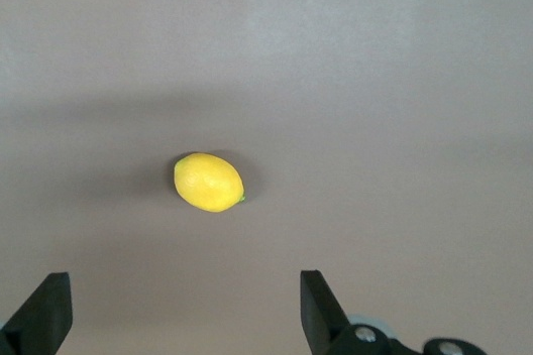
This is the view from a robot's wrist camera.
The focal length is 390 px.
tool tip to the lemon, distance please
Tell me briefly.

Measured at the fingertips, my distance to the lemon is 27 cm.

